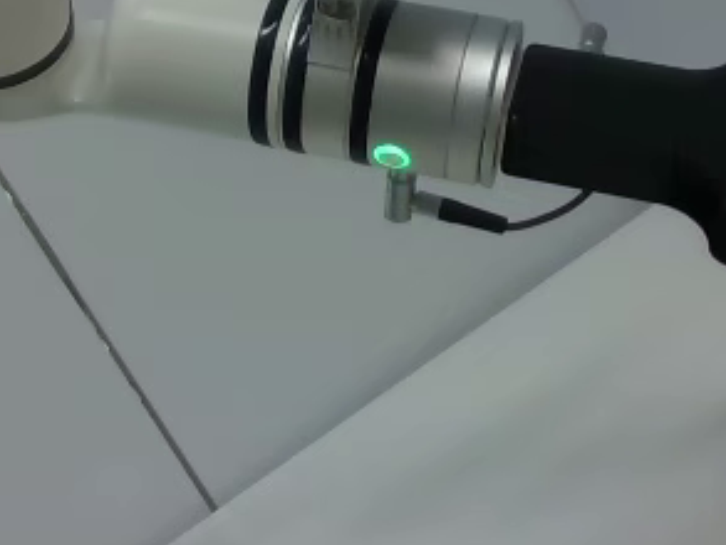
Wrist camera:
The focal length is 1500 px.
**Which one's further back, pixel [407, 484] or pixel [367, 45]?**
pixel [407, 484]

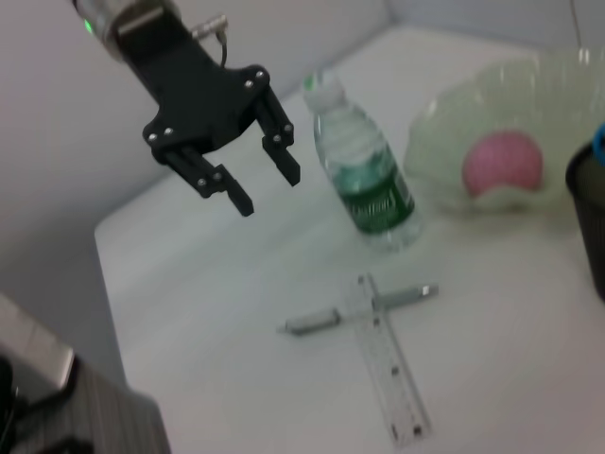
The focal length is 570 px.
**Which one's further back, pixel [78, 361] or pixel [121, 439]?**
pixel [78, 361]

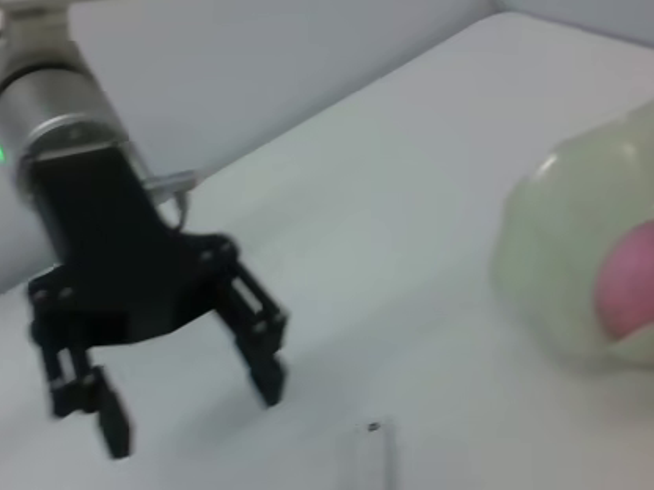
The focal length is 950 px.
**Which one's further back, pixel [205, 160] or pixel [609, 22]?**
pixel [205, 160]

